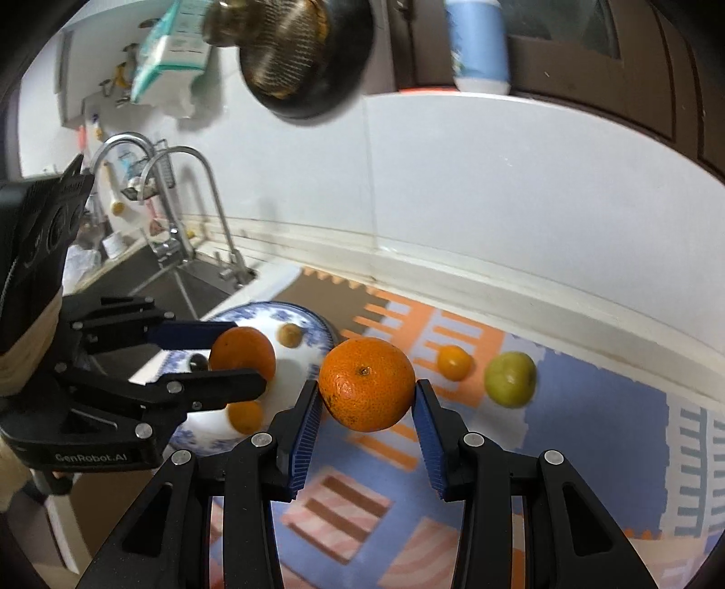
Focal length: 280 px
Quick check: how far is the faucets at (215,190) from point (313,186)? 15.3 centimeters
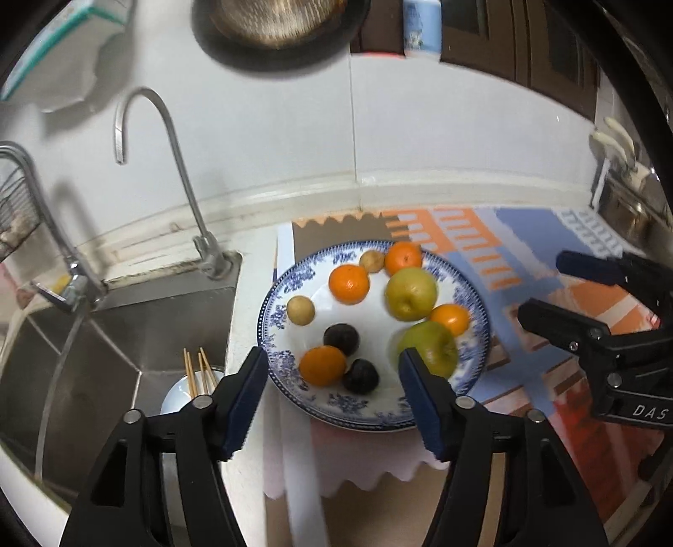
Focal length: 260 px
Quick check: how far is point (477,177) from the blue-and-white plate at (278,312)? 41.2 centimeters
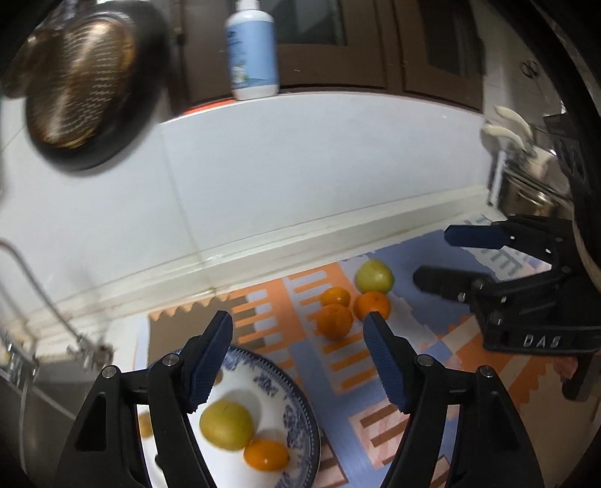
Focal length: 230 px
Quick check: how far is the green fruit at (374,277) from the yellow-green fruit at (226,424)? 22.3 centimeters
